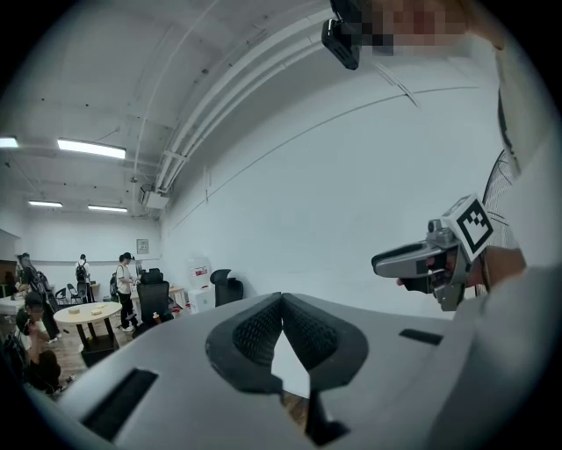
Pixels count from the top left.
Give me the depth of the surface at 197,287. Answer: Around 1.58 m.
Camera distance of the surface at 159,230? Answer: Around 4.18 m.
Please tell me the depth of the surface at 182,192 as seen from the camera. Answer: Around 2.64 m.
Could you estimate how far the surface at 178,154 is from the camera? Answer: Around 1.56 m.
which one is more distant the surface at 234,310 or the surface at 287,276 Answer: The surface at 287,276.
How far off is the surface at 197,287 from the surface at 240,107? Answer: Around 2.71 m.
